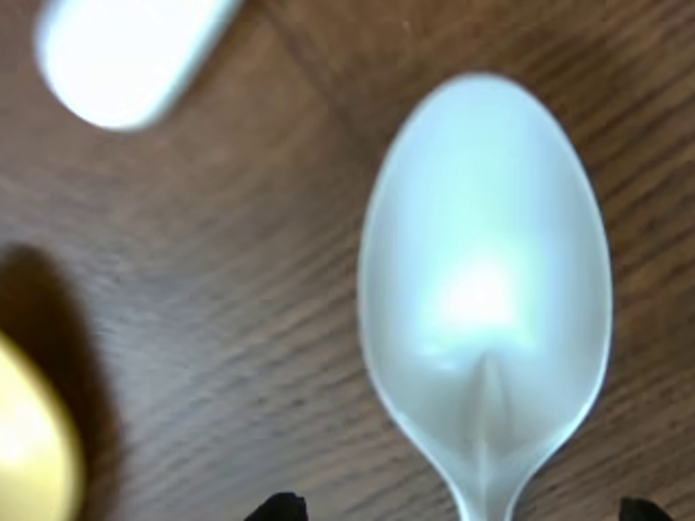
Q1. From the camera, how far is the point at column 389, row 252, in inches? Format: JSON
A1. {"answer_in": 4.4}

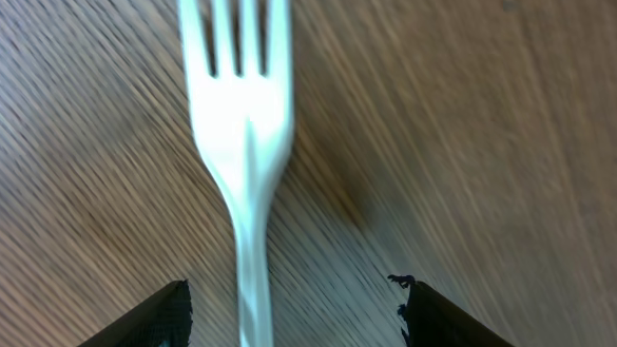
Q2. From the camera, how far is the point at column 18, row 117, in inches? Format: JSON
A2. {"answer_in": 3.5}

